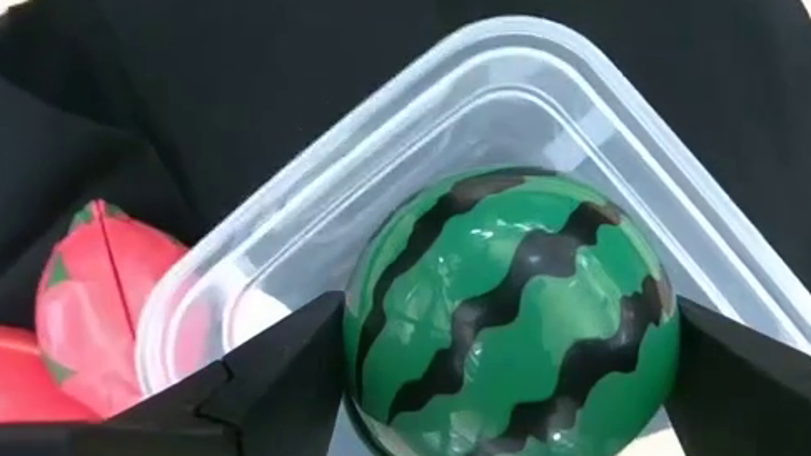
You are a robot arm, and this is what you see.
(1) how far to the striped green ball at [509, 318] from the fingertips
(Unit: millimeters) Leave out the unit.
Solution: 31
